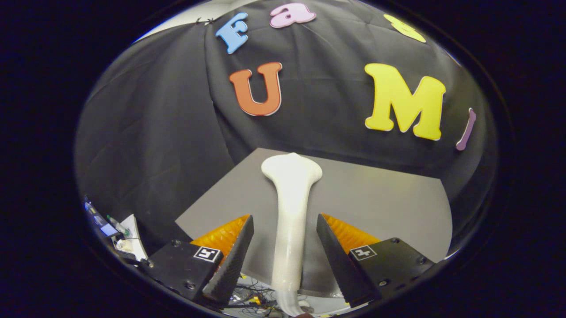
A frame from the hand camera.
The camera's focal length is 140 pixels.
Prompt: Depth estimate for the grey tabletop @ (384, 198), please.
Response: ~21.9 centimeters.

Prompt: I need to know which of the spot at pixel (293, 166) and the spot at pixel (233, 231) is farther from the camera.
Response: The spot at pixel (293, 166).

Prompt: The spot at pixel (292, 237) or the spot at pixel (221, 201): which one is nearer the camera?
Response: The spot at pixel (292, 237).

